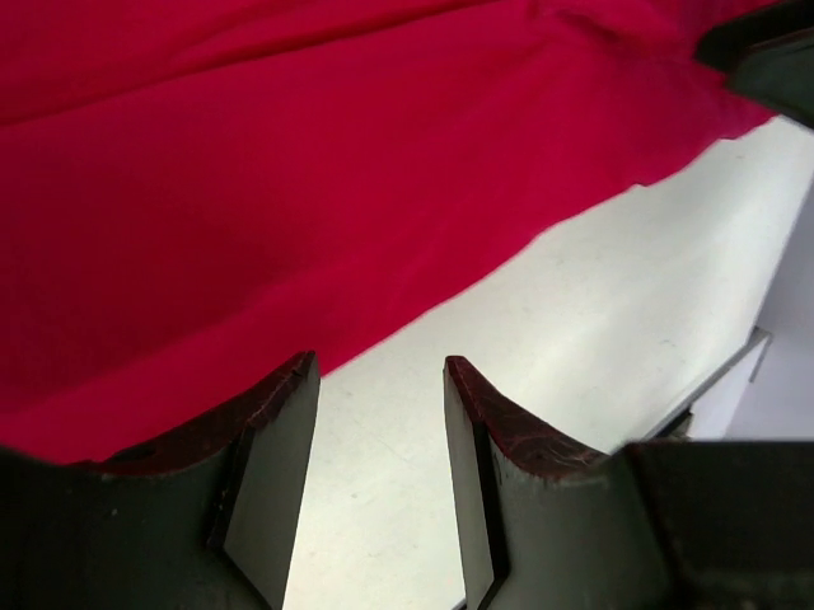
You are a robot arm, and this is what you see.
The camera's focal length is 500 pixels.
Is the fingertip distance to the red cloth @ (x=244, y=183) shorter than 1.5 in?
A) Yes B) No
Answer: B) No
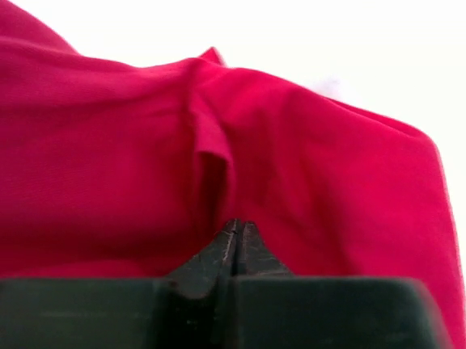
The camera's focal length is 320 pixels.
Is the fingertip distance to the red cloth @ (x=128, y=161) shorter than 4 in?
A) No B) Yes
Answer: B) Yes
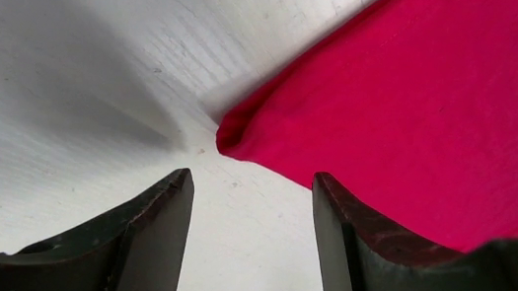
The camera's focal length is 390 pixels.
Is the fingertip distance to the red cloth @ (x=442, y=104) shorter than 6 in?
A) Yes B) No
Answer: A) Yes
